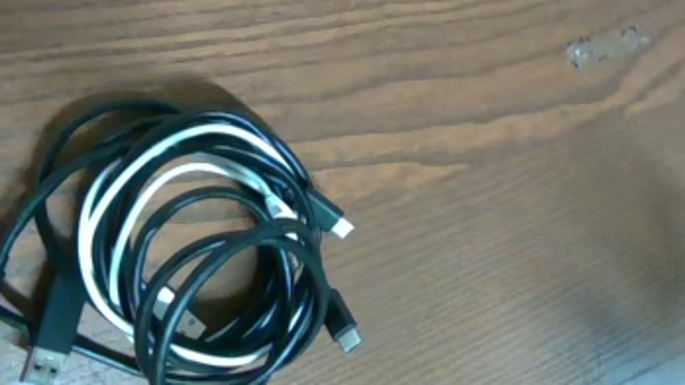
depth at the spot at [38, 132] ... 23.1 centimeters
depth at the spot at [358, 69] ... 30.9 centimeters
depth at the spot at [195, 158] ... 24.8 centimeters
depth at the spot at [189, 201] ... 25.1 centimeters
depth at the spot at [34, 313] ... 22.6 centimeters
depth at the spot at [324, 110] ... 29.8 centimeters
